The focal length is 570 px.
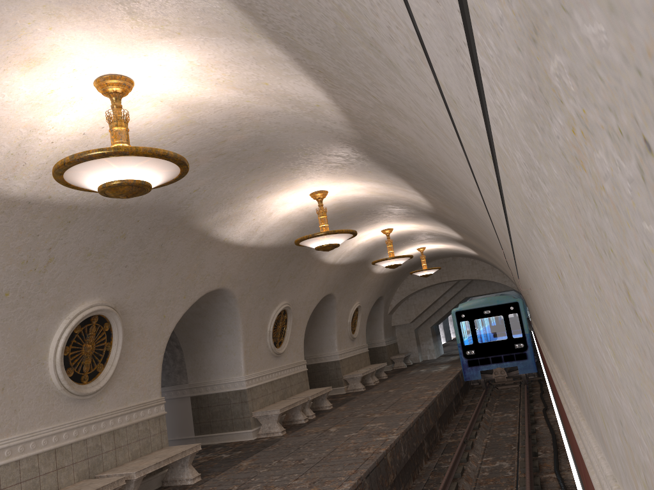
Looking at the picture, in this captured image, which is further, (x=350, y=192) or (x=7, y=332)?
(x=350, y=192)

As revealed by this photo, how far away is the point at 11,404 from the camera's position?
6.15 metres

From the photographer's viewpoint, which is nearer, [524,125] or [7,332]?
[524,125]

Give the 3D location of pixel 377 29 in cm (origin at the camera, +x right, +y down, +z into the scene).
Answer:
(15, -64, 169)

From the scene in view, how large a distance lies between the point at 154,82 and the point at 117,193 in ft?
3.28

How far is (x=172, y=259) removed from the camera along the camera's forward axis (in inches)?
324

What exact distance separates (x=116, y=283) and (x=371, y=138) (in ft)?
13.4

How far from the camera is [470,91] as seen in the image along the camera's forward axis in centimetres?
96

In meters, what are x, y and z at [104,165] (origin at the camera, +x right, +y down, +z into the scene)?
(-1.60, -0.57, 4.07)

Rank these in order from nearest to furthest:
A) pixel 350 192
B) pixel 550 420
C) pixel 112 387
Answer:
pixel 112 387 < pixel 350 192 < pixel 550 420

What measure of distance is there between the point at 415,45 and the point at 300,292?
40.4 ft

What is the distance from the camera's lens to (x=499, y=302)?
17.3 metres

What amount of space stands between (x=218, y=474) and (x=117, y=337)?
260 cm

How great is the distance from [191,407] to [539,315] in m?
8.72

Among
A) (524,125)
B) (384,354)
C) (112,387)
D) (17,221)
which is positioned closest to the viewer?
(524,125)

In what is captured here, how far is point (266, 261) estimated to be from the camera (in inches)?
429

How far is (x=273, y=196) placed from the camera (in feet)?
28.3

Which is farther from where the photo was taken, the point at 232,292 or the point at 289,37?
the point at 232,292

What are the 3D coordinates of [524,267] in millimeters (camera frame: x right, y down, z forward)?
(1010, 113, 2893)

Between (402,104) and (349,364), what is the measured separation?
50.6 feet

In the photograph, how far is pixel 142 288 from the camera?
7.92 meters

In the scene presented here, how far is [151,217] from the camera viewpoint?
714 cm

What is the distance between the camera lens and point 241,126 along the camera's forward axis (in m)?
5.82
